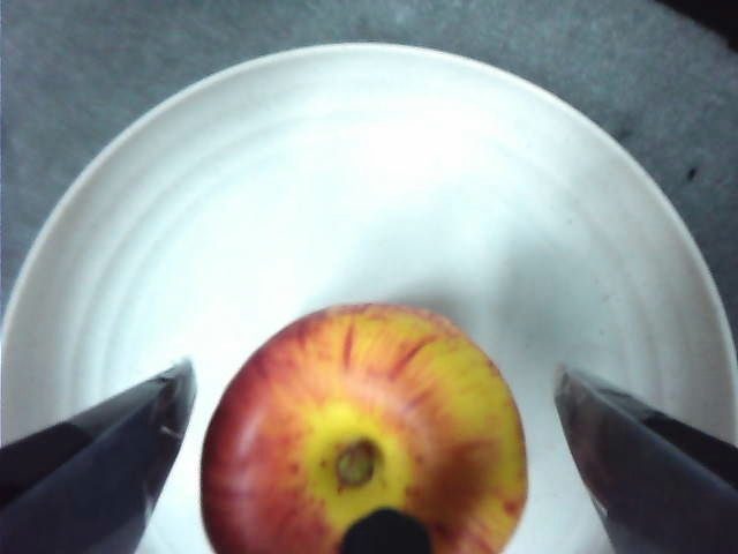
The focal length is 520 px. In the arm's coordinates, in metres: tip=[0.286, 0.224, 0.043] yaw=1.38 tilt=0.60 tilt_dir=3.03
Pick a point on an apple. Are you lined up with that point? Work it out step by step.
Apple: at (367, 409)
Where the gripper would land if it went straight down: (377, 375)
Error right in the picture ≈ 0.000 m
Error up in the picture ≈ -0.007 m
Picture right, in the arm's axes = (cos(yaw), sin(yaw)) = (cos(1.38), sin(1.38)) = (0.190, 0.982)
Picture up, in the arm's axes = (-sin(yaw), cos(yaw)) = (-0.982, 0.190)
Move = error right × picture right + error up × picture up = 0.000 × (0.190, 0.982) + (-0.007) × (-0.982, 0.190) = (0.007, -0.001) m
New position = tip + move = (0.286, 0.224) + (0.007, -0.001) = (0.293, 0.223) m
Distance to move = √(0.007² + (-0.001)²) = 0.007 m
Lined up (within 0.02 m)? 0.007 < 0.02, so yes
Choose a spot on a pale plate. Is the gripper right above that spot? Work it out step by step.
Pale plate: at (308, 179)
Where the gripper would land if it went straight down: (377, 375)
Error right in the picture ≈ -0.025 m
Error up in the picture ≈ 0.064 m
Picture right, in the arm's axes = (cos(yaw), sin(yaw)) = (cos(1.38), sin(1.38)) = (0.190, 0.982)
Picture up, in the arm's axes = (-sin(yaw), cos(yaw)) = (-0.982, 0.190)
Move = error right × picture right + error up × picture up = -0.025 × (0.190, 0.982) + 0.064 × (-0.982, 0.190) = (-0.068, -0.012) m
New position = tip + move = (0.286, 0.224) + (-0.068, -0.012) = (0.218, 0.212) m
Distance to move = √((-0.068)² + (-0.012)²) = 0.069 m
Lined up (within 0.02 m)? 0.069 ≥ 0.02, so no
